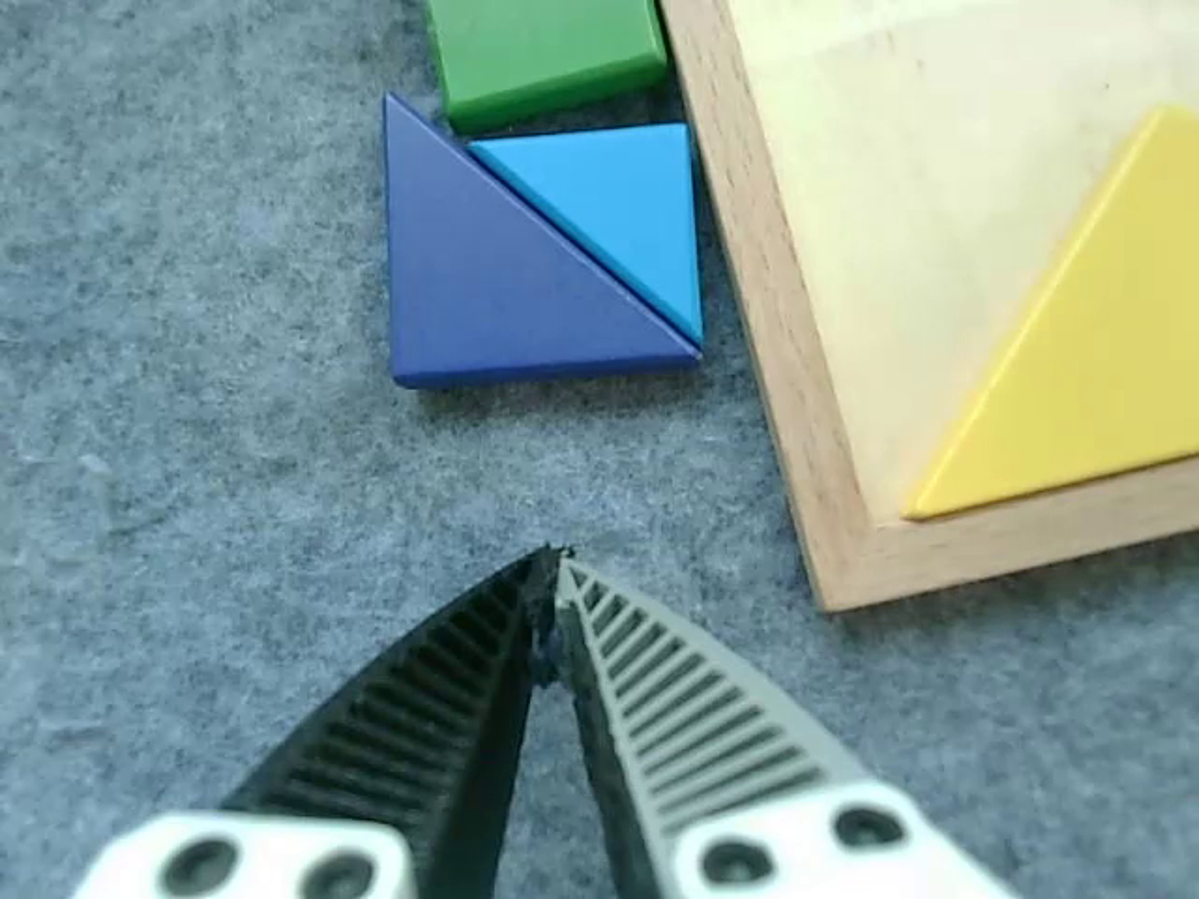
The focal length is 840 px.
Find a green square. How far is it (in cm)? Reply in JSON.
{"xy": [546, 45], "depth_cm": 12.9}
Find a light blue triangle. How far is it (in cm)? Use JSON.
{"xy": [628, 197], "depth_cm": 12.6}
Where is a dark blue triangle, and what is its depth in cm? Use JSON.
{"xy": [478, 281], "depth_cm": 12.7}
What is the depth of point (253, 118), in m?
0.14
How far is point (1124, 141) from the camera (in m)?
0.12
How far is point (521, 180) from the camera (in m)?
0.13
